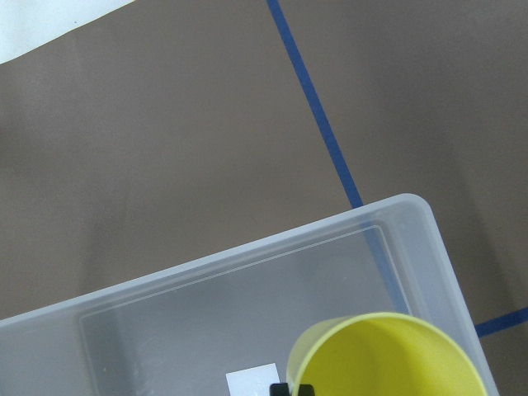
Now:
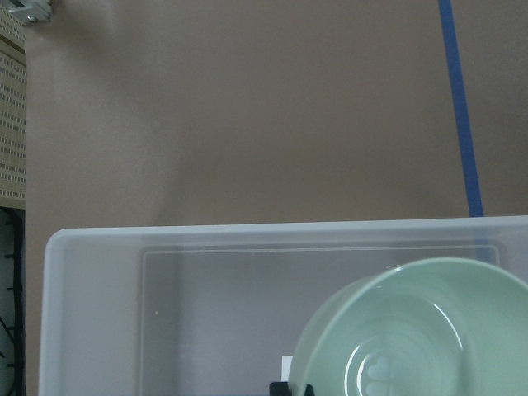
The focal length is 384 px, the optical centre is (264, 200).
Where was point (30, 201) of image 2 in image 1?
out of view
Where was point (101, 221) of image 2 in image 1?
[34, 300]
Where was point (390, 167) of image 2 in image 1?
[273, 180]
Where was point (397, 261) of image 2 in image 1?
[300, 261]
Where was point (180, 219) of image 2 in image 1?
[104, 278]
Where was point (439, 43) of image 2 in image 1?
[286, 59]
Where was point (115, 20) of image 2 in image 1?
out of view
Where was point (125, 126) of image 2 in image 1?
[32, 207]
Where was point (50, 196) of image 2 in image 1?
out of view
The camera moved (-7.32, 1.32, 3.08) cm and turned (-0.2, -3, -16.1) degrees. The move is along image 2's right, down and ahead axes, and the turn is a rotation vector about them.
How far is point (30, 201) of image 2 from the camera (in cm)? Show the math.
Match in image 1: out of view, so can't triangulate
Estimated depth ~ 36.9 cm
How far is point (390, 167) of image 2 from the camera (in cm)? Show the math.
Match in image 1: (273, 180)
Lens distortion: small
Without the rotation = (273, 180) rotated by (0.2, 3, 16.1) degrees = (298, 185)
Parallax in x = 298 - 390 = -92 px
Pixels from centre = 298 - 264 = 34 px
Depth = (focal length * move right - pixels from centre * move ahead) / parallax = (384 * (-7.32) - 34 * 3.08) / (-92) = (-2810.88 - 104.72) / (-92) = -2915.6 / (-92) = 31.7 cm
